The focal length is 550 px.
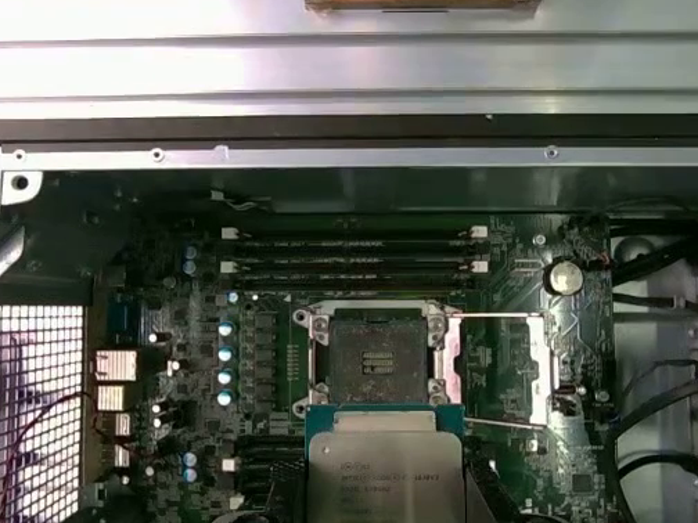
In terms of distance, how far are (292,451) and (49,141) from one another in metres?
0.22

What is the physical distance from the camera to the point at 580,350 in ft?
1.08

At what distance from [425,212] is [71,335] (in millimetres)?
212

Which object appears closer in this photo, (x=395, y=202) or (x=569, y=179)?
(x=569, y=179)

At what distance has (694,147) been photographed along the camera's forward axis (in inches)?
7.34

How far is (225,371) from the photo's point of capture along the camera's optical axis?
328 mm

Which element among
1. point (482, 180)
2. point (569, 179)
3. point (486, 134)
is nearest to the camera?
point (486, 134)

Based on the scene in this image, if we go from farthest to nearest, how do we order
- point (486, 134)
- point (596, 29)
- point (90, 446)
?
1. point (596, 29)
2. point (90, 446)
3. point (486, 134)

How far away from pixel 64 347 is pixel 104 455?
76 millimetres

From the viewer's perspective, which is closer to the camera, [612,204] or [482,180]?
[482,180]

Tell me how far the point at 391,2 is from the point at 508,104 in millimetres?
103

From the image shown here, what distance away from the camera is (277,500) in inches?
5.06

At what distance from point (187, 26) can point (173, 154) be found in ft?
0.72

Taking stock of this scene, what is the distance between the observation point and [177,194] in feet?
0.94

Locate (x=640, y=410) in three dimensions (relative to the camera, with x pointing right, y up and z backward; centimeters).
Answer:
(15.3, -7.8, -28.4)

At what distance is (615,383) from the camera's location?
0.33 m

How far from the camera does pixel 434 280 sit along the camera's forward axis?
33.4 cm

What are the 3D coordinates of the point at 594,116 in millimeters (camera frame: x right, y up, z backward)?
(85, 50, -189)

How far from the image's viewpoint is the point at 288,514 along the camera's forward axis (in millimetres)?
121

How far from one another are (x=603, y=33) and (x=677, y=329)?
0.654 ft

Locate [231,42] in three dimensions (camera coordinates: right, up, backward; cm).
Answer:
(-7.9, 14.7, -37.0)

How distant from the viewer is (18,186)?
0.20 metres
